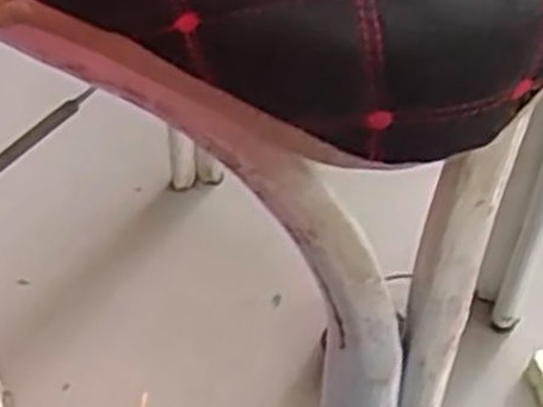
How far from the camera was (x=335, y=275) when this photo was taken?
280 millimetres

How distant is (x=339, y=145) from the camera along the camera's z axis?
246 millimetres

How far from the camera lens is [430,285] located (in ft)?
0.969

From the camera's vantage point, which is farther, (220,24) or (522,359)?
(522,359)

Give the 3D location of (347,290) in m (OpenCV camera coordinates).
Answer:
(0.022, 0.025, 0.282)

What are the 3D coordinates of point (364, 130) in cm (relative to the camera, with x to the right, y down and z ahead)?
(2.3, -1.9, 23.8)

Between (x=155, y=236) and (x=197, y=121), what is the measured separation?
556 mm

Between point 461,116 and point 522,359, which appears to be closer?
point 461,116

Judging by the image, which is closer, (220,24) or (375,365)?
(220,24)

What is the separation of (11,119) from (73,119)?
81 mm

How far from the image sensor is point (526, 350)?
0.695 meters

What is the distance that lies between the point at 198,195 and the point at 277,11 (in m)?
0.555

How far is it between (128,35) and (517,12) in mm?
98

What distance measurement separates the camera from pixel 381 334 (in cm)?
29.9

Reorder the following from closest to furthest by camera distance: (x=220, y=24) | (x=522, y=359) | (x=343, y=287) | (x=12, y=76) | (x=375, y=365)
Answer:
1. (x=220, y=24)
2. (x=343, y=287)
3. (x=375, y=365)
4. (x=522, y=359)
5. (x=12, y=76)

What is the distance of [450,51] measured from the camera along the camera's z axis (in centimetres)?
22.1

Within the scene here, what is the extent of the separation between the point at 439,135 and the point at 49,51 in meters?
0.118

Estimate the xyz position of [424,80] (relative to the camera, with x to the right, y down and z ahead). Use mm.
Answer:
(36, -30, 225)

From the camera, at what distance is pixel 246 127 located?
0.249 m

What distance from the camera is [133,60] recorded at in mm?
249

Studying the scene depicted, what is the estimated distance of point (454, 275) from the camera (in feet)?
0.958

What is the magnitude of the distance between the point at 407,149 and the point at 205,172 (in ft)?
1.742

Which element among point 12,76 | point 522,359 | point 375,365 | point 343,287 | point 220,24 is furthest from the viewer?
point 12,76
